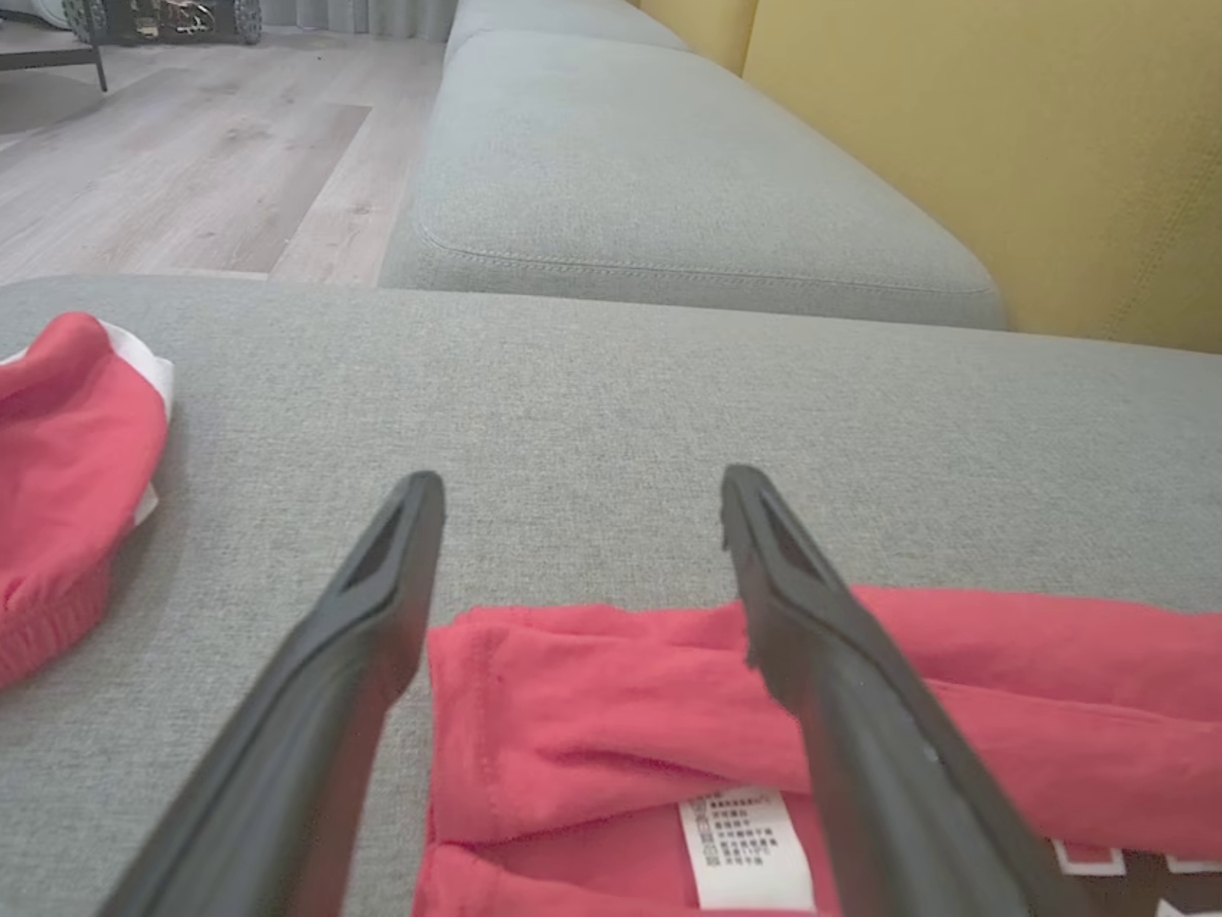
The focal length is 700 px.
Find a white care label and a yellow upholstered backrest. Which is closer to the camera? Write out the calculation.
White care label: pixel (747, 854), depth ≈ 16.0 cm
Yellow upholstered backrest: pixel (1157, 72), depth ≈ 54.6 cm
Depths: 16.0 < 54.6
Closer to the camera: white care label
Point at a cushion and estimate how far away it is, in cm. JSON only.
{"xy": [1003, 461], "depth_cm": 30.7}
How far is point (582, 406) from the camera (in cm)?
30.9
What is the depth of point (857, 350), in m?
0.393
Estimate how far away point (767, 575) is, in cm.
9.0
